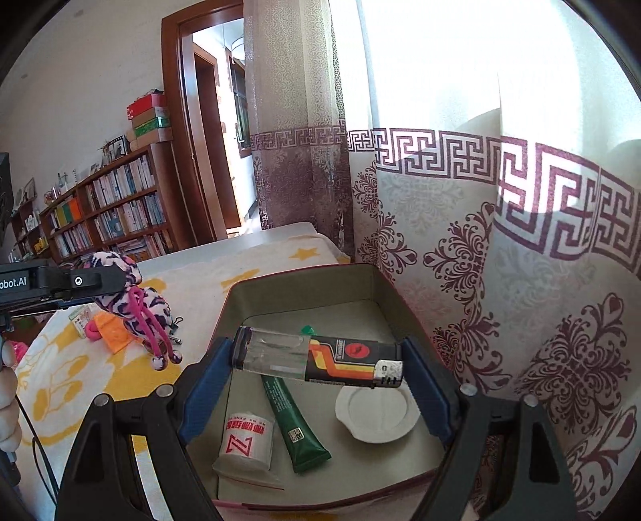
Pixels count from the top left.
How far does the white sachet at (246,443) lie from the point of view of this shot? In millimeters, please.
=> 132
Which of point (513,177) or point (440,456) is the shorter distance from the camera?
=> point (513,177)
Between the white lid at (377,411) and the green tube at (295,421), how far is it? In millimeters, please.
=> 63
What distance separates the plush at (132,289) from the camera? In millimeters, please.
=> 139
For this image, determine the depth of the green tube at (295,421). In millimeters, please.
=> 165
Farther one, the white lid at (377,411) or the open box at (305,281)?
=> open box
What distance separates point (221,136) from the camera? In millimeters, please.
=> 2128
